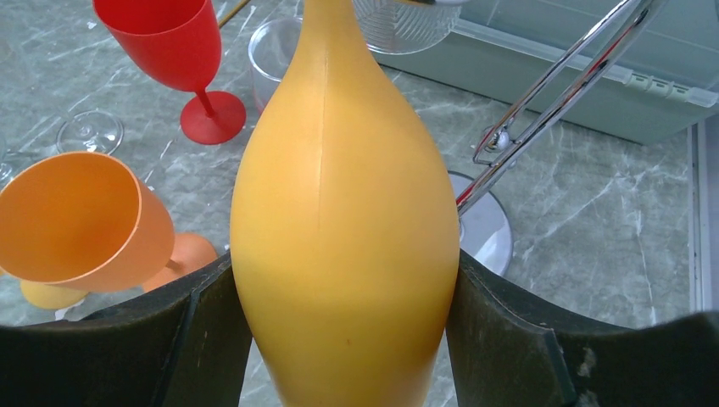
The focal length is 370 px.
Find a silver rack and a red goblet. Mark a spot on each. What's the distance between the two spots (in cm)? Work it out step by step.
Silver rack: at (498, 142), depth ≈ 18.4 cm
Red goblet: at (188, 42), depth ≈ 28.8 cm
Difference in the image plane ≈ 22.7 cm
Depth difference = 28.8 − 18.4 = 10.4 cm
Straight-line distance = √(difference in the image plane² + depth difference²) = √(22.7² + 10.4²) = 25.0 cm
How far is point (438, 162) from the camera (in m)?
0.095
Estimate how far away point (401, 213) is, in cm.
8.4
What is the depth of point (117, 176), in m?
0.245
